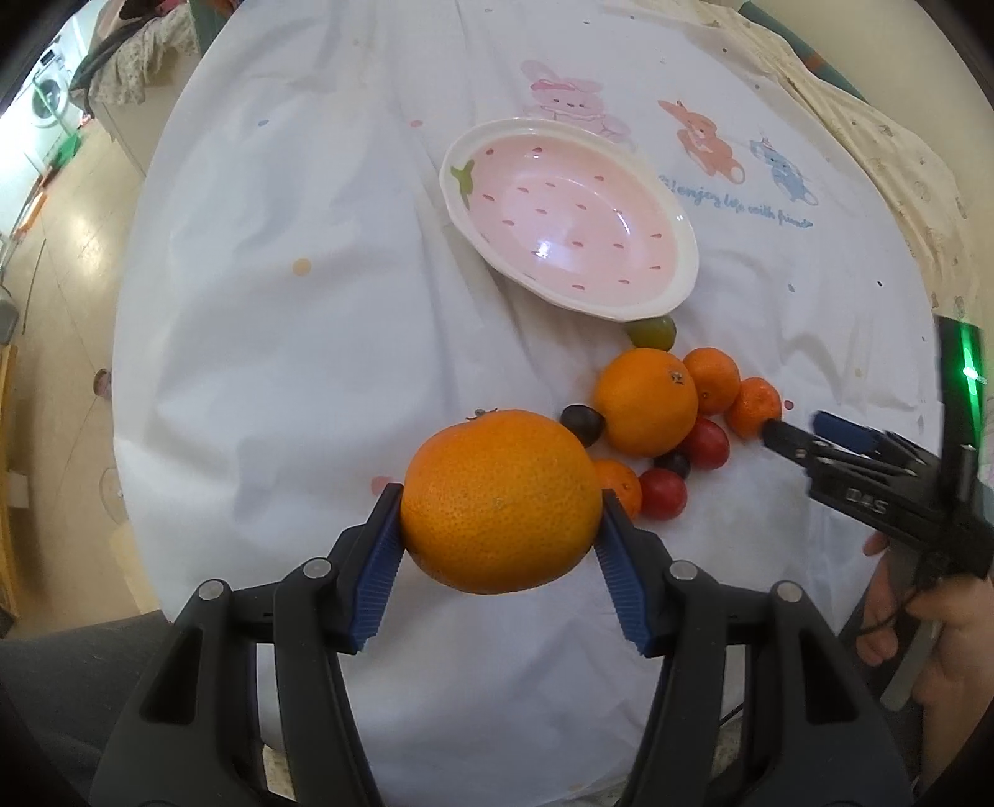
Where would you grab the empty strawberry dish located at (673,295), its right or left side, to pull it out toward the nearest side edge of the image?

right

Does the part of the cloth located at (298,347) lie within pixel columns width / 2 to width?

no

